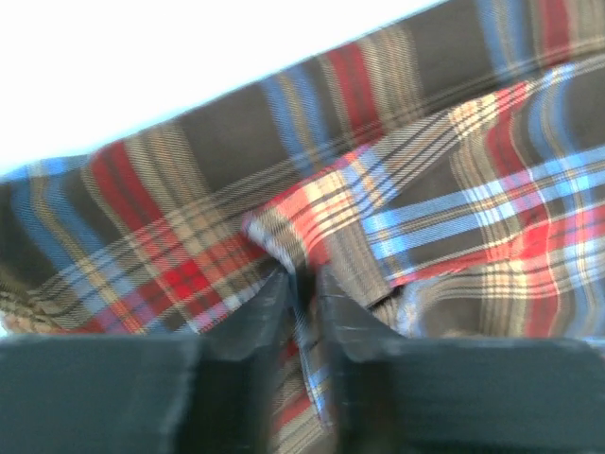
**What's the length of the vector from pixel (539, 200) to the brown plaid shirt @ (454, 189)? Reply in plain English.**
About 45 millimeters.

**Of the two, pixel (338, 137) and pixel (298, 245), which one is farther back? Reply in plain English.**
pixel (338, 137)

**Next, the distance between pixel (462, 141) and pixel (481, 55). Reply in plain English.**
About 49 millimeters apart.

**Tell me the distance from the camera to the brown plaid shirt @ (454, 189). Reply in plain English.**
Its depth is about 167 millimeters.

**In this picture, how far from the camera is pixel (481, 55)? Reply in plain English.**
Somewhere near 178 millimeters.

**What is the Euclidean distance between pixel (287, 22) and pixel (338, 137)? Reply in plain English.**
Straight line: 61 millimeters.

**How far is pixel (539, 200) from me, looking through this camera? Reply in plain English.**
About 174 millimeters.

